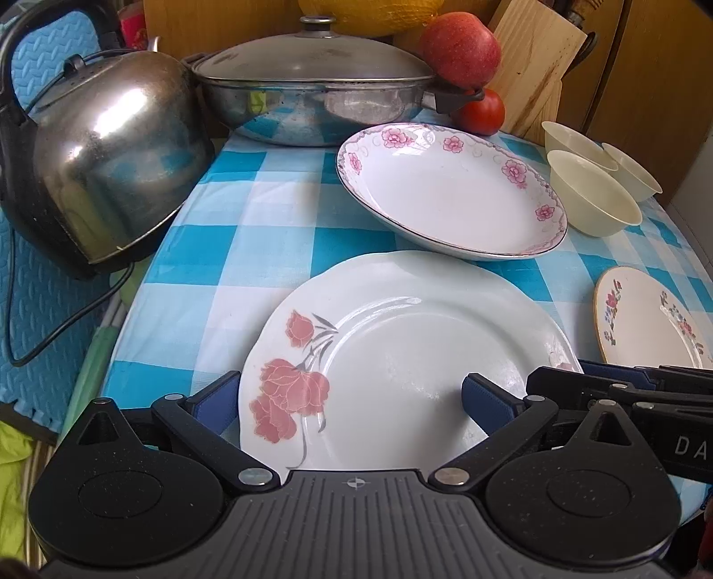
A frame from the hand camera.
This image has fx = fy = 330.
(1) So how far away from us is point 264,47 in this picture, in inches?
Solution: 9.9
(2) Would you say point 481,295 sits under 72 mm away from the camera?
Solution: No.
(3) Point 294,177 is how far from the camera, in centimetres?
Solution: 26.9
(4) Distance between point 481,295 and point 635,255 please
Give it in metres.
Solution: 0.256
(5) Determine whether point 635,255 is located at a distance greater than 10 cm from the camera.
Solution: Yes.
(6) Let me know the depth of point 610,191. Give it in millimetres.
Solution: 275
